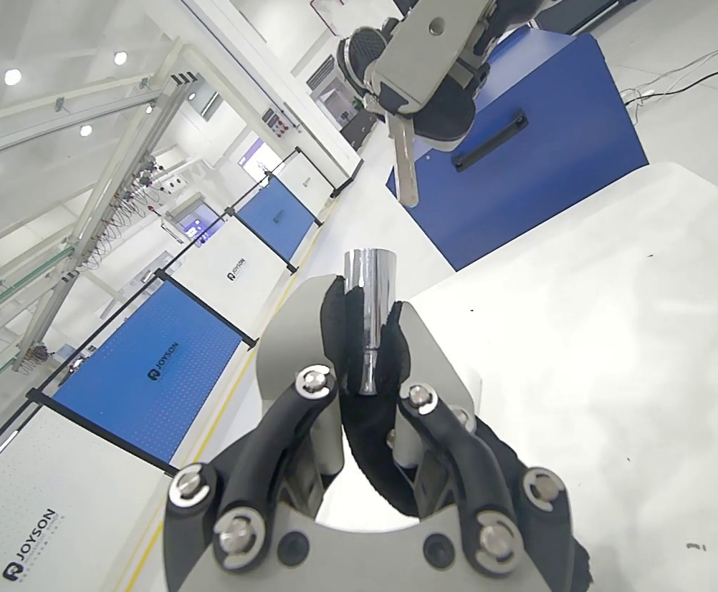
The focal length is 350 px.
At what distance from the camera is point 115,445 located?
275.9 cm

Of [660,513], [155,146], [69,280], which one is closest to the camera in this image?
[660,513]

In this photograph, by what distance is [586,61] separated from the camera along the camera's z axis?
0.51 meters

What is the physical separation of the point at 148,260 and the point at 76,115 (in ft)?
7.14

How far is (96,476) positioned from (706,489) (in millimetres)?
3689

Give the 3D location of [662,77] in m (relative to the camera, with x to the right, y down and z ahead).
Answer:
(1.694, -1.228, 1.777)

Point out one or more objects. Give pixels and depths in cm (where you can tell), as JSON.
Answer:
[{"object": "lock", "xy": [367, 312], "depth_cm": 12.3}, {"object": "key", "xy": [405, 168]}, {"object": "desk", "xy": [648, 353], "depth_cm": 32.5}]

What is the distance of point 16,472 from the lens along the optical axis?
7.684 feet

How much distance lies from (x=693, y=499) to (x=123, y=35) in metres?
6.73

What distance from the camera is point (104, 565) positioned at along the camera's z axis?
8.028ft

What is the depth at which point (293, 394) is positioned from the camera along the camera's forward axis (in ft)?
0.29

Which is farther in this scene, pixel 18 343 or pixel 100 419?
pixel 18 343

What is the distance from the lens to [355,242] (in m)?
3.77

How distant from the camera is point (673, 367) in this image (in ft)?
0.98

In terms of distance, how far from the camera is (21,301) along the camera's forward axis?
15.220 ft

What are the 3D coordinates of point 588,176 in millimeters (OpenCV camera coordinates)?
(412, -215, 597)

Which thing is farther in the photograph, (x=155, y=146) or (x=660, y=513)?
(x=155, y=146)

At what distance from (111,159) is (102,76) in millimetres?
1184
